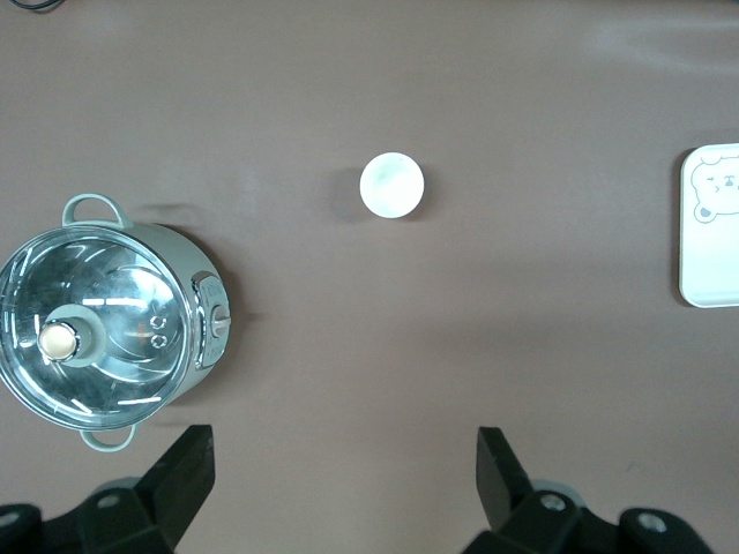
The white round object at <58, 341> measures 4 centimetres across.
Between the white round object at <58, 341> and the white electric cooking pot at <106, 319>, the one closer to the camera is the white round object.
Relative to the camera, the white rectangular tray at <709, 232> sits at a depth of 61 centimetres.
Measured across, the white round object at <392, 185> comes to 8 centimetres.
